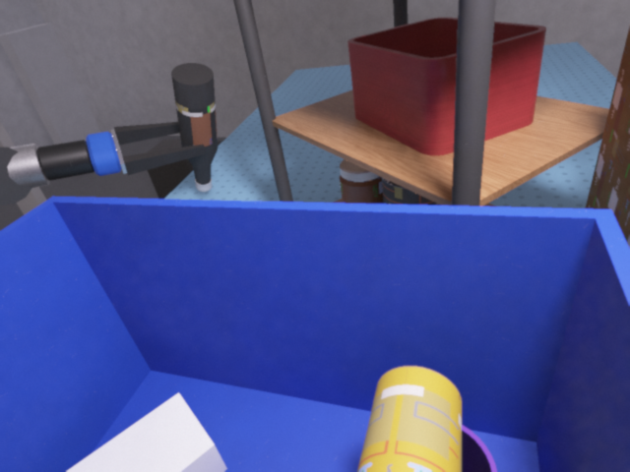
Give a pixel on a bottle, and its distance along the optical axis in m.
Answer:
(197, 116), 0.643 m

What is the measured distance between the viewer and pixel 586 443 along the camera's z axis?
216mm

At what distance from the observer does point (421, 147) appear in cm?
41.2

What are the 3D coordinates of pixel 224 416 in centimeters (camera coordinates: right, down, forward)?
(-8.6, 17.3, 40.5)

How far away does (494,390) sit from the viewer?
320 mm

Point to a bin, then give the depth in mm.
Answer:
(427, 86), 373 mm

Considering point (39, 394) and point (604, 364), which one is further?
point (39, 394)

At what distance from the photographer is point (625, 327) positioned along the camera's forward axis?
0.569 ft

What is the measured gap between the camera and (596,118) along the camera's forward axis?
42.1cm

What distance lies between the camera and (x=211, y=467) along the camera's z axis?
347 mm

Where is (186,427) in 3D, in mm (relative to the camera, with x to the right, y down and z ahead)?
(-108, 162, 356)

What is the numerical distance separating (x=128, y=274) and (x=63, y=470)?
178mm

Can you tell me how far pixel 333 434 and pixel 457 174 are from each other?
0.25 m

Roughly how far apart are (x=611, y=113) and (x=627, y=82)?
0.04m

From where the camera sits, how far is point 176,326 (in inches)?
15.70

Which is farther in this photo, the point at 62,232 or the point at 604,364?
the point at 62,232

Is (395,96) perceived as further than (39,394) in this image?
Yes

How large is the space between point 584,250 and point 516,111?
23.0cm

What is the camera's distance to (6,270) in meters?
0.31
